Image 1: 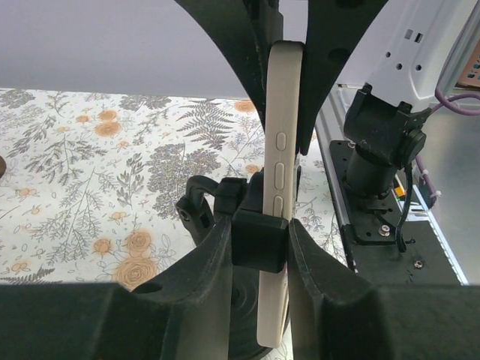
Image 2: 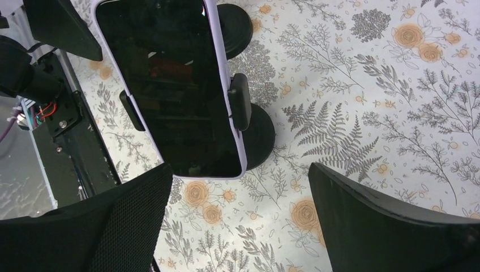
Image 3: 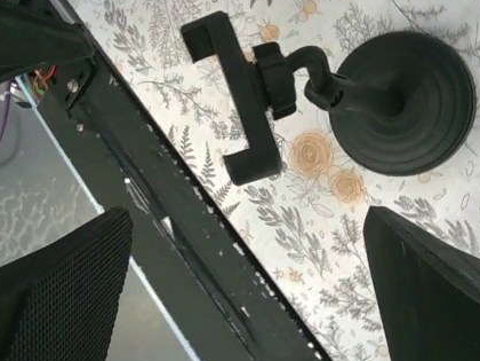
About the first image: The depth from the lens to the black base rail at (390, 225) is 39 centimetres.
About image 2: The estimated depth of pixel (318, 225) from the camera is 34 centimetres.
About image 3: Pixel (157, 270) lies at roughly 54 centimetres from the camera.
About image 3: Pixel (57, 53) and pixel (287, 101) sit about 10 centimetres from each other.
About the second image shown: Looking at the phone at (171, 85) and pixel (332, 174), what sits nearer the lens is pixel (332, 174).
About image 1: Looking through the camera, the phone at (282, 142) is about 12 centimetres away.
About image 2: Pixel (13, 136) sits 51 centimetres from the camera.
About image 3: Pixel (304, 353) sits 45 centimetres from the camera.
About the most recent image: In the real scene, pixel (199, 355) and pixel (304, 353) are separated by 12 centimetres, point to point.
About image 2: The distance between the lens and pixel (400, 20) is 38 centimetres.
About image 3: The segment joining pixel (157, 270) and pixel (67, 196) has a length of 16 centimetres.
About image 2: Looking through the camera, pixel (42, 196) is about 45 centimetres away.
